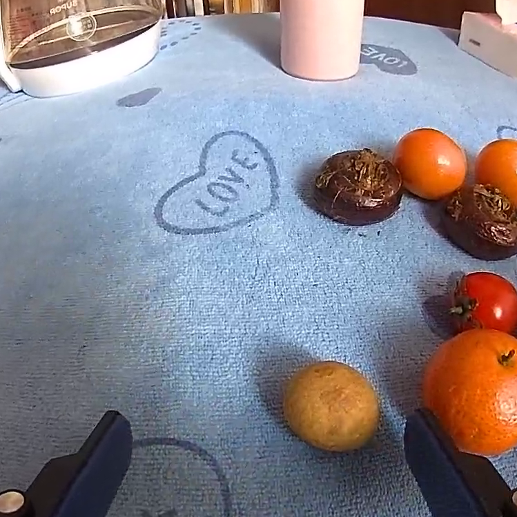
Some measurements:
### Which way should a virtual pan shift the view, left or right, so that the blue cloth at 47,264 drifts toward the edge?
Right

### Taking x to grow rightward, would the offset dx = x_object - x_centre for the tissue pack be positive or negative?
Positive

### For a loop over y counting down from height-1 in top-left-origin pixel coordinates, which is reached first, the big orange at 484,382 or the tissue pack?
The big orange

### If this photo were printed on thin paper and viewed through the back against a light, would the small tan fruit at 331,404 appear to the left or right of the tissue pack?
Right

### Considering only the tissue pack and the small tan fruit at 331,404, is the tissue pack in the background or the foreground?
The background

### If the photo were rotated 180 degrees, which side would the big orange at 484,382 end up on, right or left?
Left

